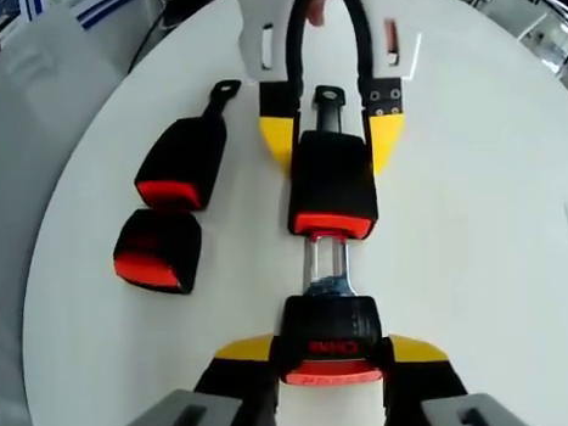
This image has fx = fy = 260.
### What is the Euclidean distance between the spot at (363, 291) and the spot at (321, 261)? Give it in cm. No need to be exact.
Roughly 3 centimetres

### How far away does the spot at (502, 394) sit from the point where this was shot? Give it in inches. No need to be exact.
Roughly 4 inches

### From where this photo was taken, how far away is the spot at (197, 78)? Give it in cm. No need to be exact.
Roughly 26 centimetres

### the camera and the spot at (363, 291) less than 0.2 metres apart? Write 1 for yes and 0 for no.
1

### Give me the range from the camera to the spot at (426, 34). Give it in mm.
Roughly 362 millimetres

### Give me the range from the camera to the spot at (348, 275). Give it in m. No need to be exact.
Roughly 0.14 metres

